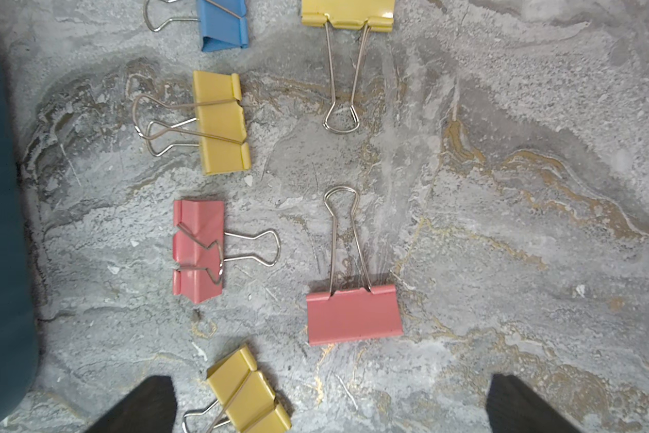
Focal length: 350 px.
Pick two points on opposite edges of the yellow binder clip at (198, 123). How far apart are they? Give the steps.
True size ≈ 6.6 cm
Edges: (136, 132), (243, 117)
Apparent size = √((243 - 136)² + (132 - 117)²) = 108 px
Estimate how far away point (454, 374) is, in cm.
20.3
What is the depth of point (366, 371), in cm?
20.4
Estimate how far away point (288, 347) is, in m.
0.206
